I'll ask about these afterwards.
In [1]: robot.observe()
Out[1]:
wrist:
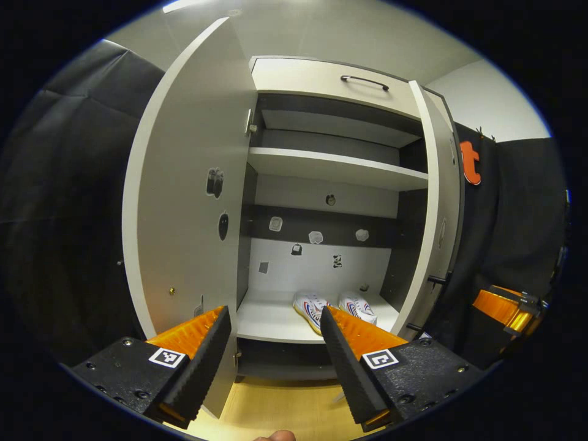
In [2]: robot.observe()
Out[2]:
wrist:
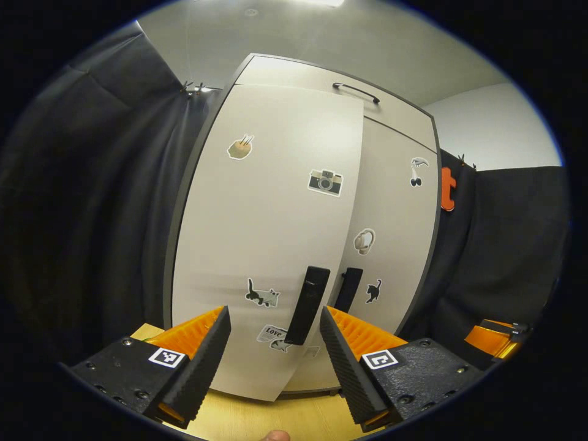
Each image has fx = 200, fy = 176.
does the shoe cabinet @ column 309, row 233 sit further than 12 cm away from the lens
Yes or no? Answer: yes
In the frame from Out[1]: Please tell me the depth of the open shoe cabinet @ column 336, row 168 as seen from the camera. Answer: It's about 40.9 cm away.
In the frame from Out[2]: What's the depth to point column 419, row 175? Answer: I'd say 30.1 cm.
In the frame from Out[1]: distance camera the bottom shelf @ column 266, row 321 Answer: About 44.2 cm from the camera.
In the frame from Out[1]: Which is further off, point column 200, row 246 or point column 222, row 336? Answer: That would be point column 200, row 246.
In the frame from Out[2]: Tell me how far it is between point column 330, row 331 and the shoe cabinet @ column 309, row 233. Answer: It comes to 12.4 cm.
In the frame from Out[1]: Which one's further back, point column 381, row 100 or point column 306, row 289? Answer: Looks like point column 306, row 289.
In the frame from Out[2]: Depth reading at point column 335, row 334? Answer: 9.7 cm from the camera.
